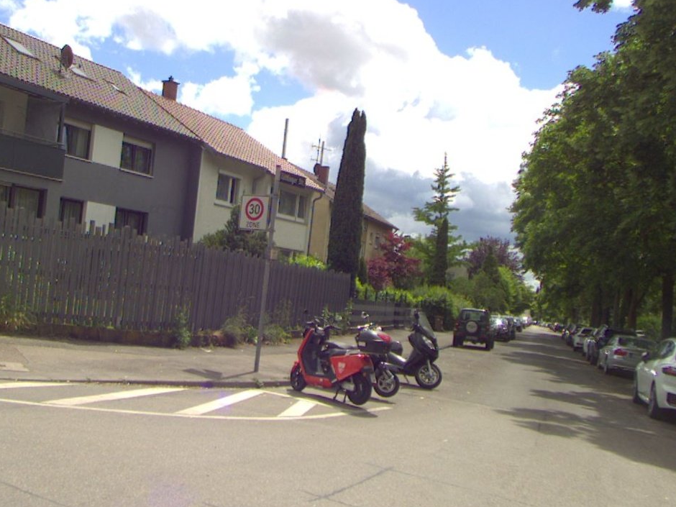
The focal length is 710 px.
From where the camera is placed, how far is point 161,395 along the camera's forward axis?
8.72m

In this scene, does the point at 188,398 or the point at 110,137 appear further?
the point at 110,137

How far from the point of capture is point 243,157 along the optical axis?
103 feet

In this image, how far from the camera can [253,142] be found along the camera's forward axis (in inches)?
1445

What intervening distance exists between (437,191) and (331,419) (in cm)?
5636

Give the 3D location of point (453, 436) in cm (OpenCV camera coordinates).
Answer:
(139, 217, 890)

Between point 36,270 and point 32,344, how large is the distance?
5.06 feet

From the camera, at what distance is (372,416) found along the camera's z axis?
9.71 m

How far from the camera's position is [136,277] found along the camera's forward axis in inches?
499

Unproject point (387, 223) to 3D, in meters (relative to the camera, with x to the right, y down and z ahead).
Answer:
(3.98, -2.44, 61.85)

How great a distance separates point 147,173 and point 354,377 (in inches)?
758

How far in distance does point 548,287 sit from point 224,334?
2454 inches

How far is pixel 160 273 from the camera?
13.1 m

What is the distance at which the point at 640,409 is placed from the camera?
15691 millimetres

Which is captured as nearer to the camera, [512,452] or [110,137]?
[512,452]

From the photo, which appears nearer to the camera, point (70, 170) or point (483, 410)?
point (483, 410)

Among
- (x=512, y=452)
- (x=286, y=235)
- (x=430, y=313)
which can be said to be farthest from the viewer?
(x=430, y=313)

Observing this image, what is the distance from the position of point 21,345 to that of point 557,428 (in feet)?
26.5

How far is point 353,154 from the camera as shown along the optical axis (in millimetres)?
26173

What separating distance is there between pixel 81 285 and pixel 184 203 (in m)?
17.5

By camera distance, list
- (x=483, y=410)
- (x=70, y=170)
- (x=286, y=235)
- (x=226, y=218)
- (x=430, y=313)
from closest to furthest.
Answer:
(x=483, y=410), (x=70, y=170), (x=226, y=218), (x=286, y=235), (x=430, y=313)

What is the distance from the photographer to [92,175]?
24.5 m

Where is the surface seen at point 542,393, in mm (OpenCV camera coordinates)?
(4305, 2906, 15836)
